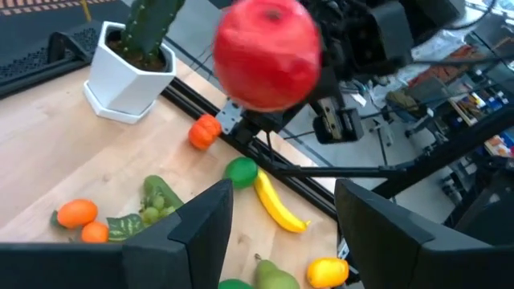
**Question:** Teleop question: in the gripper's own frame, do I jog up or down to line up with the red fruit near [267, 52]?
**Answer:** For pointing at the red fruit near [267, 52], the required vertical shift in the gripper's frame is up.

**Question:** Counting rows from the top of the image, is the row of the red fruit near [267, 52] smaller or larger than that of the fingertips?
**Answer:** The row number is smaller for the red fruit near [267, 52].

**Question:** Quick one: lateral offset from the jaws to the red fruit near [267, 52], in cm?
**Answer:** 0.5 cm to the left to line up with the red fruit near [267, 52].

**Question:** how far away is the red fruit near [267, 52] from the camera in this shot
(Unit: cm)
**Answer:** It's about 16.0 cm away.

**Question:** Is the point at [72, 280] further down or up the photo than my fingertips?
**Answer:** The point at [72, 280] is further down in the photo.

